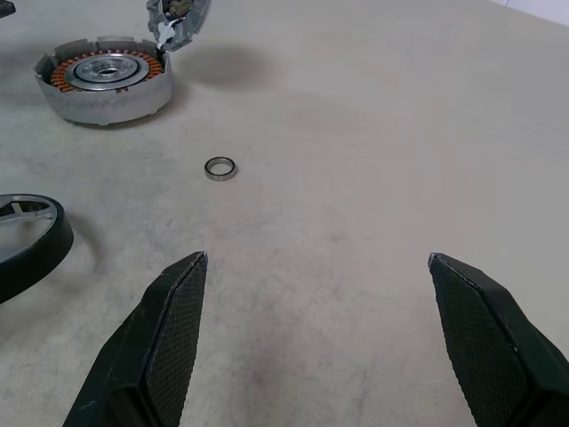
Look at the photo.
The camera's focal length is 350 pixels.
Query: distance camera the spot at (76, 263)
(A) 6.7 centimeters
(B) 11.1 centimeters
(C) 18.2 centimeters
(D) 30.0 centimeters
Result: C
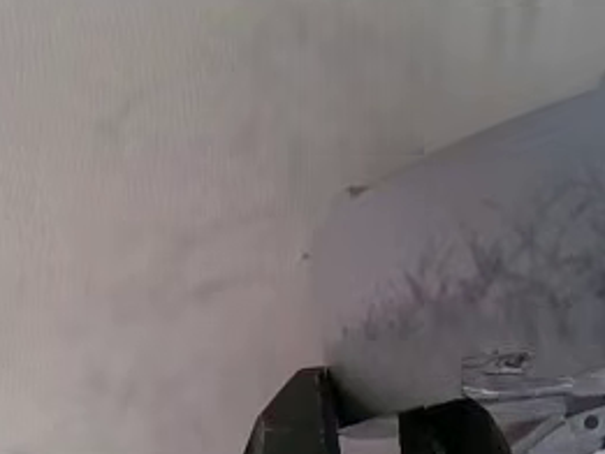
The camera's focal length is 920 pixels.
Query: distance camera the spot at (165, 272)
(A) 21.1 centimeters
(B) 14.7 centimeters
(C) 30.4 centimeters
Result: B
